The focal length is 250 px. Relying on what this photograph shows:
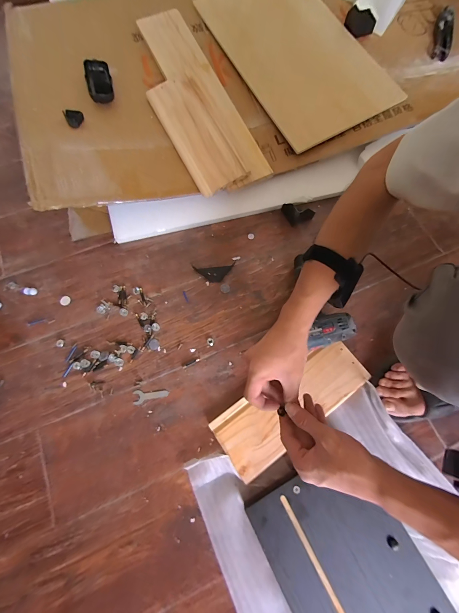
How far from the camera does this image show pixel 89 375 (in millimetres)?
481

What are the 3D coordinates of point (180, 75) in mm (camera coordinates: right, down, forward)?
(-111, -519, 565)

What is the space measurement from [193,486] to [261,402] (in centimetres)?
21.8

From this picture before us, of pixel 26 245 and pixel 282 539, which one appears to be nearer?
pixel 282 539

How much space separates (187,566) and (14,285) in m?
0.610

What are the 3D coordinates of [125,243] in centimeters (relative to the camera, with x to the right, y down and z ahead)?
(-23.6, -14.3, 57.0)

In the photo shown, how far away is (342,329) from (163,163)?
1.640ft

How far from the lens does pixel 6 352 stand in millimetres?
491

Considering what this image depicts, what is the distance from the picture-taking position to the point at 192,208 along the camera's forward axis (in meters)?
0.557

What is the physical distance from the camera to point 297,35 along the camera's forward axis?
61.0cm

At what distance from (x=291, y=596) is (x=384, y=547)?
0.156 m

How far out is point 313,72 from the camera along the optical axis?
23.62 inches

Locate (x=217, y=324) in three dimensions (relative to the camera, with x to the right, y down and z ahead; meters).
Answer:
(-0.026, 0.037, 0.522)

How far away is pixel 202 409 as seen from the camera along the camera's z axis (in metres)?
0.470

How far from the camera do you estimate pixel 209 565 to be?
39.6 centimetres

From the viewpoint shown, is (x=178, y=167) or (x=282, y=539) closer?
(x=282, y=539)

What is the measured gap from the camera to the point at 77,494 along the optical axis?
0.421 meters

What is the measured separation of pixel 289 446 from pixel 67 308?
0.493 meters

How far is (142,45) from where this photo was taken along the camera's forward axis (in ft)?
1.985

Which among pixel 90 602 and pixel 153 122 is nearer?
pixel 90 602

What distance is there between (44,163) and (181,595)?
2.520 feet
